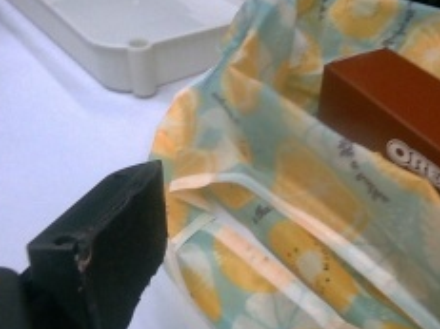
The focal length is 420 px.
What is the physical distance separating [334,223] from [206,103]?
0.10 meters

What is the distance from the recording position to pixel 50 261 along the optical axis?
0.215ft

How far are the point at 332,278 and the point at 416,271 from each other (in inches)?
1.30

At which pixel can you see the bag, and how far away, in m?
[300,225], 0.178 m

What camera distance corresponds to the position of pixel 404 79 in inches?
8.39

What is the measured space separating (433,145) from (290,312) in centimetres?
9.6

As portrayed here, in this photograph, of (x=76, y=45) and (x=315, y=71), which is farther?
(x=76, y=45)

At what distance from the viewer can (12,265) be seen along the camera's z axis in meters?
0.19

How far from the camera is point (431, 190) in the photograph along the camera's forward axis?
0.12 meters

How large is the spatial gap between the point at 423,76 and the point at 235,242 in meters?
0.14

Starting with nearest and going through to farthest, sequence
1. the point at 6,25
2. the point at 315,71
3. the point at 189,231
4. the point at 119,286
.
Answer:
the point at 119,286
the point at 189,231
the point at 315,71
the point at 6,25

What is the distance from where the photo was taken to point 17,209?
0.22m

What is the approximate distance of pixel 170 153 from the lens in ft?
0.78

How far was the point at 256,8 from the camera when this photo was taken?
212mm

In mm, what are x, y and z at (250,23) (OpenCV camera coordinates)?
(16, -70, 205)

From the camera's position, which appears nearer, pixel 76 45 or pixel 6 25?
pixel 76 45

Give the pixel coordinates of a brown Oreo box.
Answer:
[433,130]

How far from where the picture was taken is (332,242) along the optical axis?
0.17 meters

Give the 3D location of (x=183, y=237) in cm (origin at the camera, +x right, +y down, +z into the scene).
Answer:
(-1.6, 3.4, 19.6)
